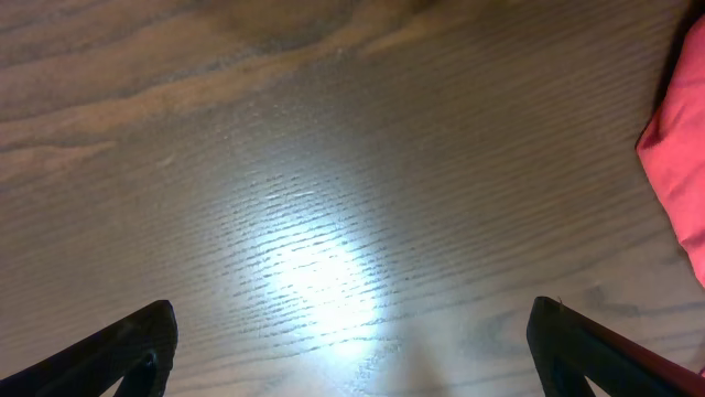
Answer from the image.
For alignment with the fabric at (672, 142), the direction of travel is right.
Projected onto the approach axis, the distance from the fingertips to the fabric at (672, 142) comes to 117 mm.
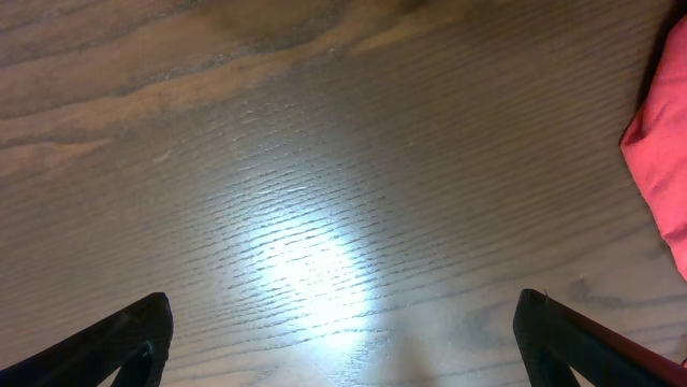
For alignment with the fabric at (655, 139), the direction of travel is right.
Projected onto the approach axis, the distance from the fingertips to the fabric at (655, 139) comes to 118 mm.
